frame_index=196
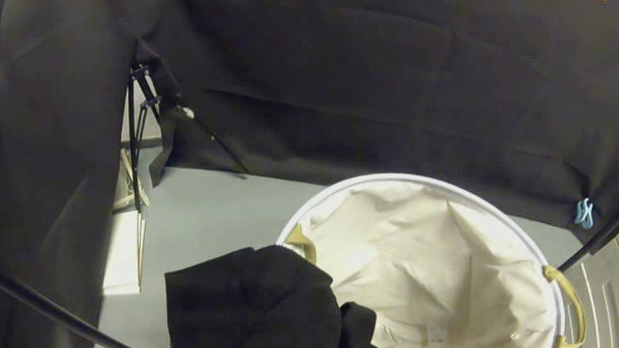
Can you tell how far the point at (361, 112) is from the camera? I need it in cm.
83.6
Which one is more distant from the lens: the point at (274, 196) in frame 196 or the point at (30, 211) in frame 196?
point at (274, 196) in frame 196
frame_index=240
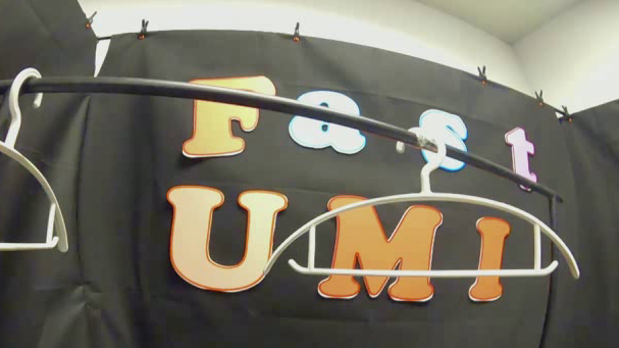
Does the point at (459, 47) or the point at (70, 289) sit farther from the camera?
point at (459, 47)
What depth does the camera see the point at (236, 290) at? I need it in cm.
77.9
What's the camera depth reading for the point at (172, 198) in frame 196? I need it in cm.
91.0
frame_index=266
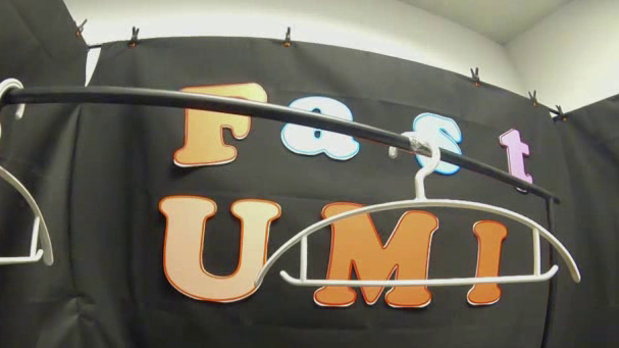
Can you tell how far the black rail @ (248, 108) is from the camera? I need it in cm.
32.2
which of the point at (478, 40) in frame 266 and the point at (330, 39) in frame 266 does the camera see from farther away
point at (478, 40) in frame 266
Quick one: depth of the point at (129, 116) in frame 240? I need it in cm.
91.3
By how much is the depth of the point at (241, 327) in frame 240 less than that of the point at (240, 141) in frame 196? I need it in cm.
16.9
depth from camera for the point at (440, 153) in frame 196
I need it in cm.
87.3
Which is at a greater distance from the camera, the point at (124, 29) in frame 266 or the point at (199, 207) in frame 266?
point at (124, 29) in frame 266
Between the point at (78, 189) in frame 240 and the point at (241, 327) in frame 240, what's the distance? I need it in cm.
67.1
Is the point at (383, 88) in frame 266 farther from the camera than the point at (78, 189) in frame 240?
Yes.
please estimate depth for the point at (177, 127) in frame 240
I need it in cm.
92.3
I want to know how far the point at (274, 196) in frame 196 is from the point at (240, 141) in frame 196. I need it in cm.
21.2
